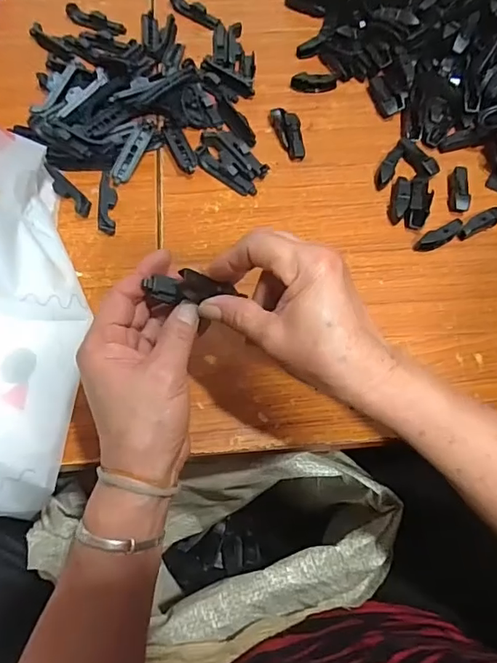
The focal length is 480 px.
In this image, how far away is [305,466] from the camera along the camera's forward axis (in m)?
0.469

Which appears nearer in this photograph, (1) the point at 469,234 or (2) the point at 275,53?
(1) the point at 469,234

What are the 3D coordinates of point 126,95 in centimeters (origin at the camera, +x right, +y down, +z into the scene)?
(-12.9, -24.9, 51.1)

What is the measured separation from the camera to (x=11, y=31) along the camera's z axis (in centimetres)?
58.5

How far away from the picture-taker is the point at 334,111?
0.545 m

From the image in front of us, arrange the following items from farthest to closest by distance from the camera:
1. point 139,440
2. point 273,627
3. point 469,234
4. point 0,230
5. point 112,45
point 112,45 → point 469,234 → point 273,627 → point 0,230 → point 139,440

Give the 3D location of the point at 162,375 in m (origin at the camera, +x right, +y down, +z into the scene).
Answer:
(-0.051, 0.026, 0.291)

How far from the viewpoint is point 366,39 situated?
55.1 centimetres

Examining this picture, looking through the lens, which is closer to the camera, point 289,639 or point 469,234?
point 289,639

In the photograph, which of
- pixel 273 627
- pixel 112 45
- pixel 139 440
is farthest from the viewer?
pixel 112 45

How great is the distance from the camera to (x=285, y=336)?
290mm

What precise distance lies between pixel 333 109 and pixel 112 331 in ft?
1.286

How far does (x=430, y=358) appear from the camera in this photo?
429 millimetres

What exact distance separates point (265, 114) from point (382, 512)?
1.408 feet

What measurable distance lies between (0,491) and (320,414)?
0.869 ft

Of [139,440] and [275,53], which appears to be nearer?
[139,440]

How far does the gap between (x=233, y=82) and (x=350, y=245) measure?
23.7 centimetres

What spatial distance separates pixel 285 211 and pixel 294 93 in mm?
166

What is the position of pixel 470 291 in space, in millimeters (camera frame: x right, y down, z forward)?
(210, -38, 458)

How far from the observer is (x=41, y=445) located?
385 millimetres

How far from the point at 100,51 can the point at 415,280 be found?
1.426 ft

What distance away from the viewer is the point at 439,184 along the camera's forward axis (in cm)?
49.8

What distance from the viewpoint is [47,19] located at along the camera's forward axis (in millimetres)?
590
